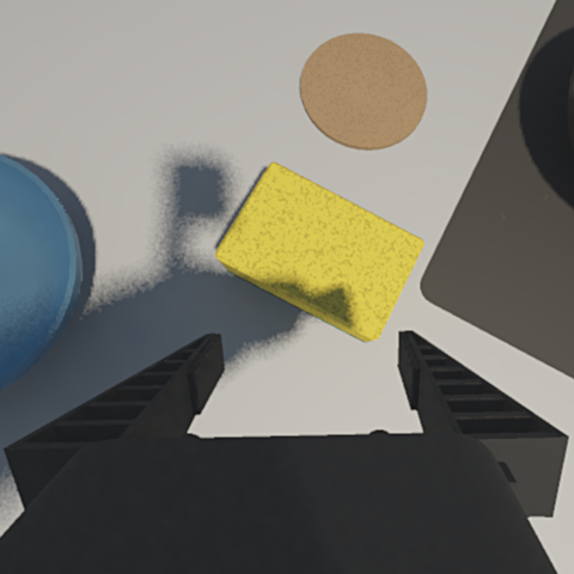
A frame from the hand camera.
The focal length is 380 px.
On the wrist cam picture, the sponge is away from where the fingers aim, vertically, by 0.6 inches up.
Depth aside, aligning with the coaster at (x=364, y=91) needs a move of 1.2 inches right and 4.4 inches up.
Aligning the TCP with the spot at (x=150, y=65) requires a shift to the left.
